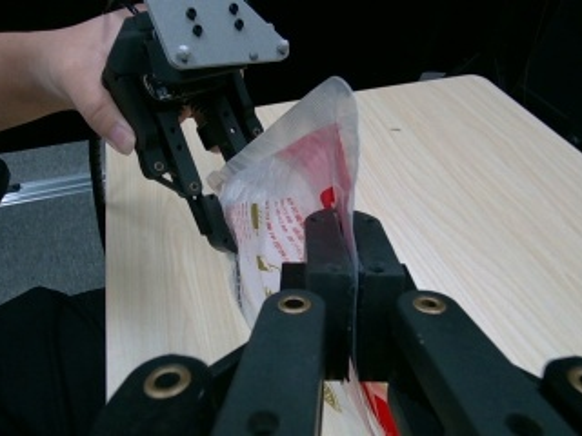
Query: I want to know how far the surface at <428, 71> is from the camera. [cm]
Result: 153.4 centimeters.
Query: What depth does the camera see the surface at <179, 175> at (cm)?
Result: 22.4 centimeters.
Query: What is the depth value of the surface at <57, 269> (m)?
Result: 1.110 meters.
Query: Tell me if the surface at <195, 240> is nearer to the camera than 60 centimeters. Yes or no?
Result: Yes.
